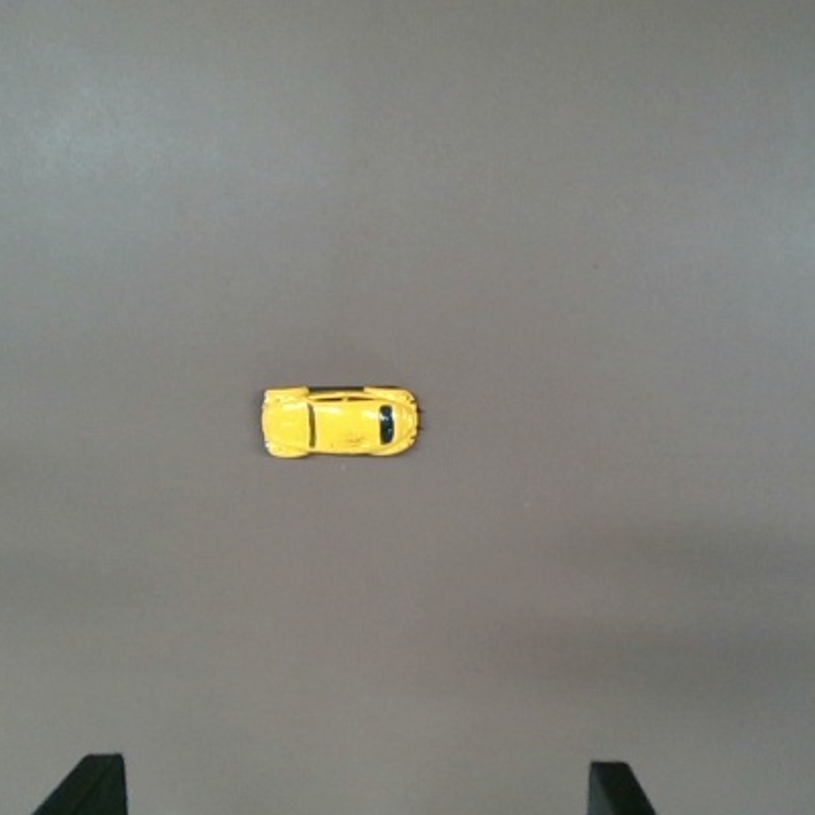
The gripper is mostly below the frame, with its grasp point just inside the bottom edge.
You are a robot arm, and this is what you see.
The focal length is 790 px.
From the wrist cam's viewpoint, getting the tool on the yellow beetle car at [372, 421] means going up.
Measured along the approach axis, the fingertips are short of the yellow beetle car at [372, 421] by 365 mm.
